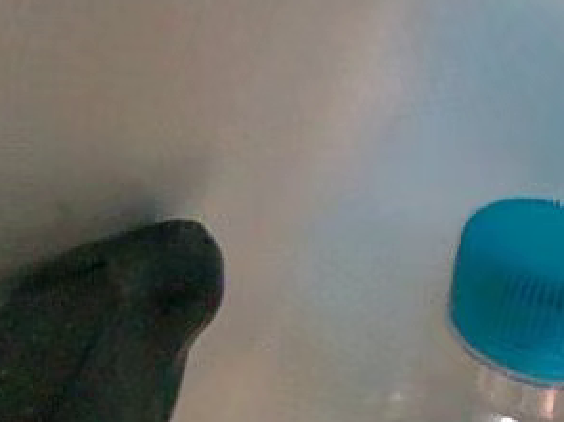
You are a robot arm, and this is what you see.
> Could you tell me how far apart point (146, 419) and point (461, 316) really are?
~1.7 in
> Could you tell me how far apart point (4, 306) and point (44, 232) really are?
~0.3 in
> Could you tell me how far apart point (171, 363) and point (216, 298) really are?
~0.4 in
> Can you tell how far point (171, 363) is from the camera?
~3.4 in
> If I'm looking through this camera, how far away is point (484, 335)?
~3.8 in
